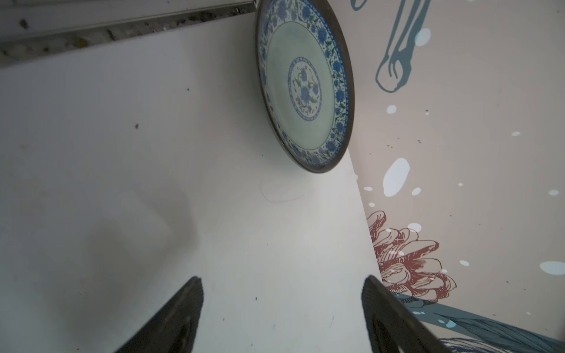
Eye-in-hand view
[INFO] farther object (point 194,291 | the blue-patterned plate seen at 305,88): the blue-patterned plate seen at 305,88
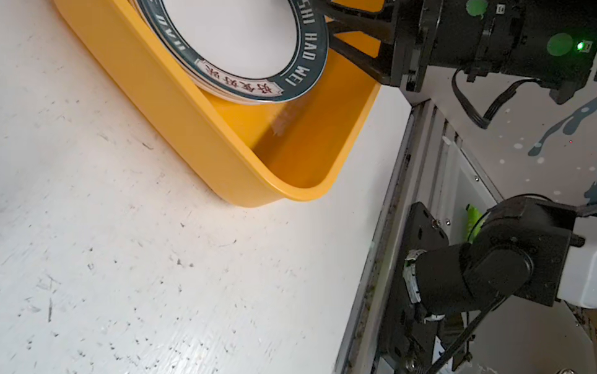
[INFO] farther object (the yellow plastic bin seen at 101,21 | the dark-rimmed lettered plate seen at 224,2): the dark-rimmed lettered plate
